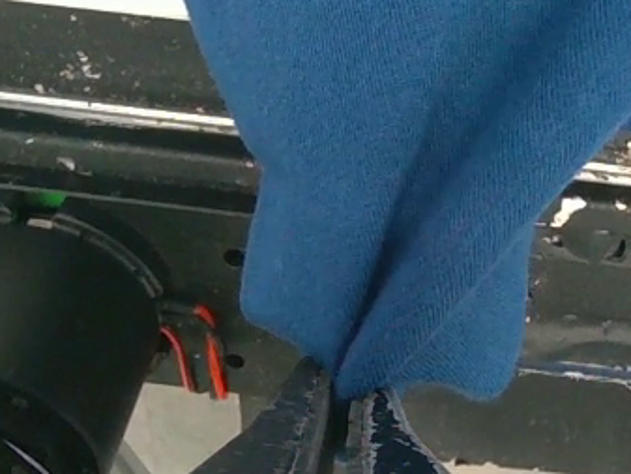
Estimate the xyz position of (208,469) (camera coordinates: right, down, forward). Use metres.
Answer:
(-0.012, 0.026, 0.093)

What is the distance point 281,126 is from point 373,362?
0.041 meters

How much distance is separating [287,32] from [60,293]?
10.4 centimetres

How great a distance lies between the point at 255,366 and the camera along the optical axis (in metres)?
0.253

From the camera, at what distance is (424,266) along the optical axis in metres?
0.127

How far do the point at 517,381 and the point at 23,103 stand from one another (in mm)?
166

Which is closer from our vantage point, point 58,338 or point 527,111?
point 527,111

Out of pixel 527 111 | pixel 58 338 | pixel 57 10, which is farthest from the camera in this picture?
pixel 57 10

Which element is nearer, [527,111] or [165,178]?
[527,111]

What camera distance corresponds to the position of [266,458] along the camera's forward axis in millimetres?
96

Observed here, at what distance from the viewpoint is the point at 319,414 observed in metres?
0.113

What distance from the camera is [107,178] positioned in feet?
0.729

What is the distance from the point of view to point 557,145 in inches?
4.68

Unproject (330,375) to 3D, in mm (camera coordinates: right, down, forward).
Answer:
(3, 22, 131)

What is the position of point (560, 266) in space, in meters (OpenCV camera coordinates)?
(0.069, 0.008, 0.222)

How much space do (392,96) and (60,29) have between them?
13.0 cm

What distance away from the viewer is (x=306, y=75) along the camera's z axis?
0.127 meters

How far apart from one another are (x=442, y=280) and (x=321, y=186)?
0.081 ft

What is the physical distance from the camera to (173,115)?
0.229m

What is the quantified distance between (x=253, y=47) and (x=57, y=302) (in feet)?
0.317

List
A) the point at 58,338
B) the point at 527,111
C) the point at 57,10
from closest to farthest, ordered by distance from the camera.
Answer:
the point at 527,111
the point at 58,338
the point at 57,10

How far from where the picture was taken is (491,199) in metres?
0.122
